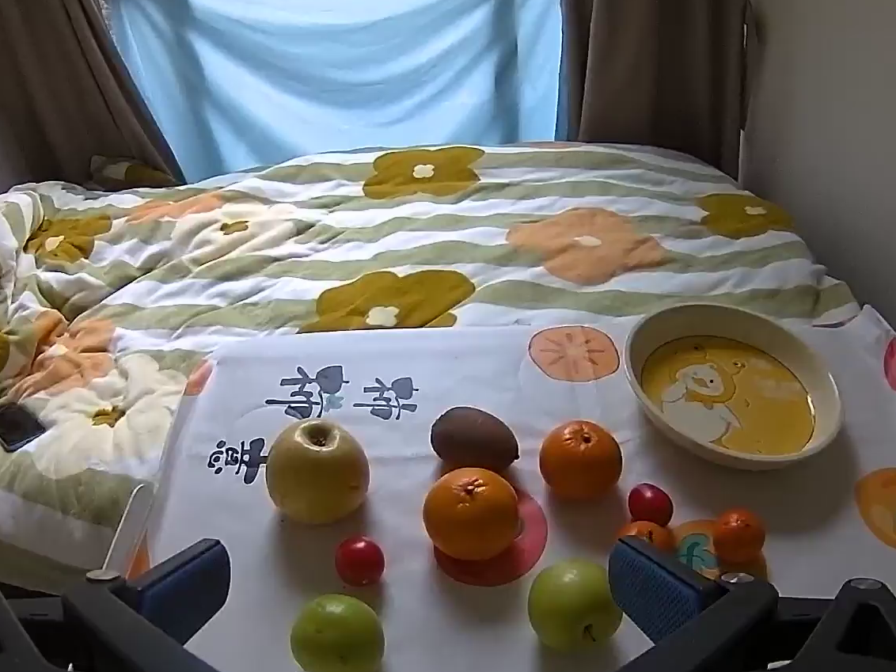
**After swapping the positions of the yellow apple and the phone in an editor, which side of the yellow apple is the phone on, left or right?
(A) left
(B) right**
(B)

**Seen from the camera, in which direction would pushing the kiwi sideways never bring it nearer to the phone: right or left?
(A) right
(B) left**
(A)

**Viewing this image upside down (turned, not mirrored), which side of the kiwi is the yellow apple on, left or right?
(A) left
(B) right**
(B)

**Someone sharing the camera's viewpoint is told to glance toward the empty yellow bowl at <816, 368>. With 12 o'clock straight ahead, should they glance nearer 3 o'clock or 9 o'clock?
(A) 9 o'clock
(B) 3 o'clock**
(B)

